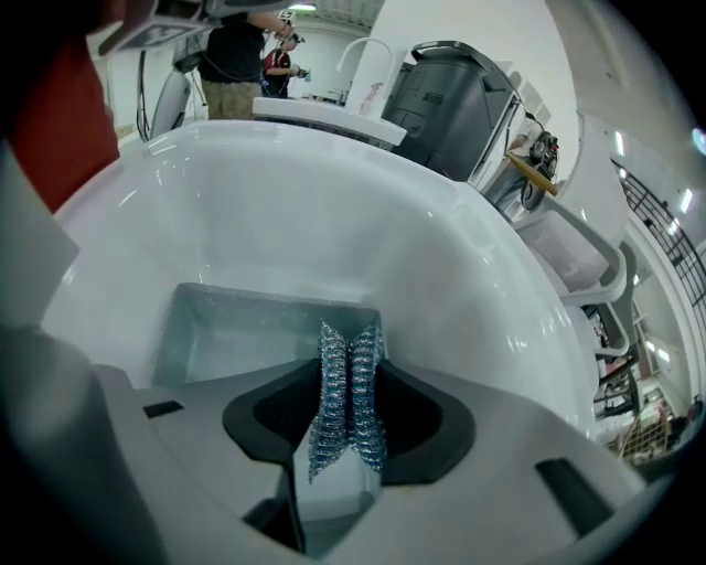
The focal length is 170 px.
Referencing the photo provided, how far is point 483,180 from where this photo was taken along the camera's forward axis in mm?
757

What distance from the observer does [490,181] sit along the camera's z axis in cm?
73.9

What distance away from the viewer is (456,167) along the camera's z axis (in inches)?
27.13

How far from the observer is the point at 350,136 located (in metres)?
0.43

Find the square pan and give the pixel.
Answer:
(222, 331)

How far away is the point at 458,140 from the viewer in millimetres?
584

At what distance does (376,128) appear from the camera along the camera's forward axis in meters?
0.40

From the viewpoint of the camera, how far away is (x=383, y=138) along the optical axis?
42.2 cm

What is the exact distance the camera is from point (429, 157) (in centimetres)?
66.4
